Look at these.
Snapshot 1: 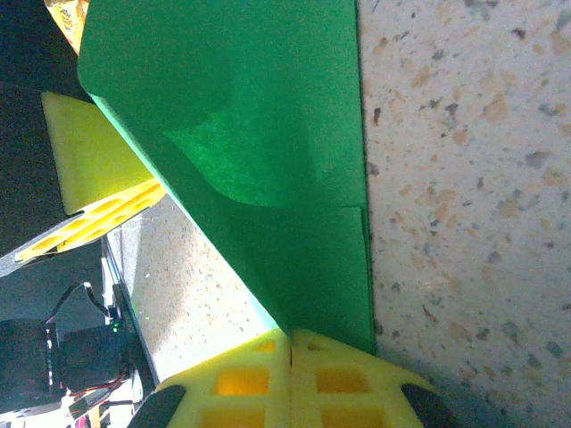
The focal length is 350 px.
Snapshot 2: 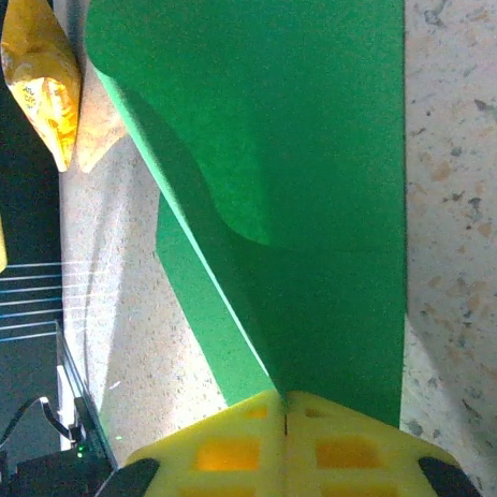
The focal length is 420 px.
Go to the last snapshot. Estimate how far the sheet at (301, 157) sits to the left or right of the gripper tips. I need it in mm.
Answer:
right 3 mm
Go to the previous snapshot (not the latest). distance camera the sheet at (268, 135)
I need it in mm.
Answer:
96 mm
